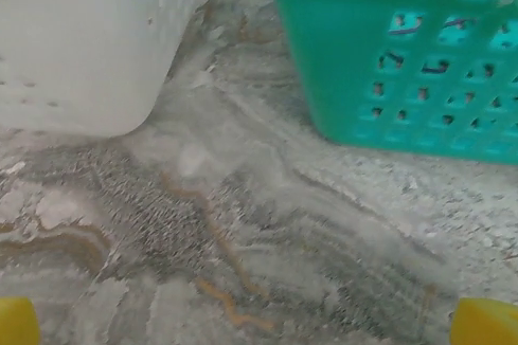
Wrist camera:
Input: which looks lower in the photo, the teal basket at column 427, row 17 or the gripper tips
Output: The gripper tips
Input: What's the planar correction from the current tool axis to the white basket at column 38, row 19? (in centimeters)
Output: Left: 4.5 cm, up: 6.2 cm
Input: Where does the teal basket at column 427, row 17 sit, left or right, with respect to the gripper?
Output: Right
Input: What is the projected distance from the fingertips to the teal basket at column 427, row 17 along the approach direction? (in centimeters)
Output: About 2.2 cm
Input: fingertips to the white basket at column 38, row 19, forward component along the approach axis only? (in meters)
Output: About 0.026 m
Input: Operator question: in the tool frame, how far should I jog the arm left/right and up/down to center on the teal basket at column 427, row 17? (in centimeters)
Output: Right: 3.8 cm, up: 6.3 cm
